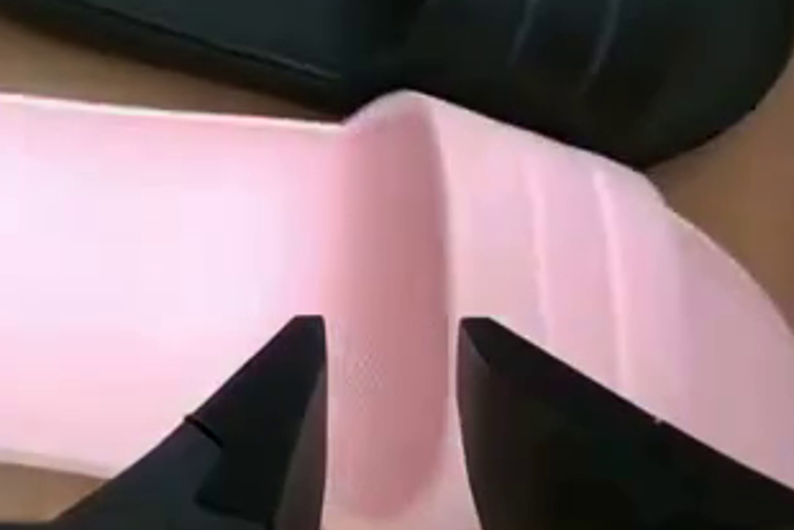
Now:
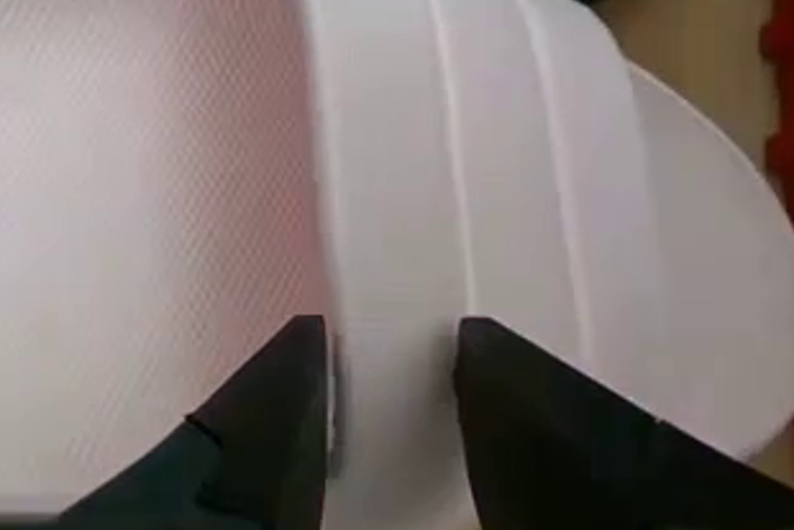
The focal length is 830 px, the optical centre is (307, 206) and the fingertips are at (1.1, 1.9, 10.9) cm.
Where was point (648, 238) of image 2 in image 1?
[688, 361]
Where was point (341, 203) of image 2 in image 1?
[459, 309]
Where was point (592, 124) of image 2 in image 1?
[644, 261]
